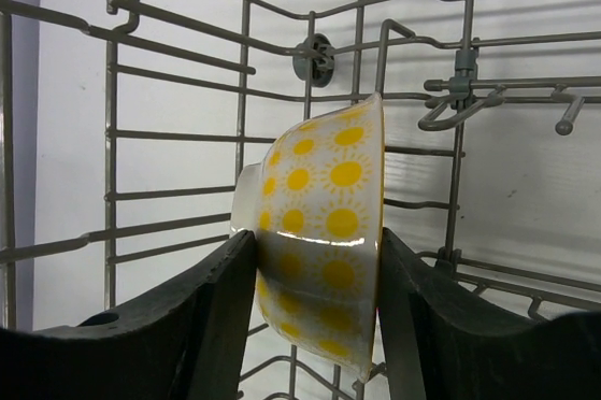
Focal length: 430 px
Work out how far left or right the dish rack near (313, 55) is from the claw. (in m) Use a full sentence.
The arm's lateral step to align the jaws with the dish rack is 0.006 meters to the left.
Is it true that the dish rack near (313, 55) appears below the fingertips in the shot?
No.
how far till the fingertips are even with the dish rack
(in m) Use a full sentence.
Measured along the approach axis, the fingertips are short of the dish rack by 0.161 meters.
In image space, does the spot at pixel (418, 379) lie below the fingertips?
Yes.
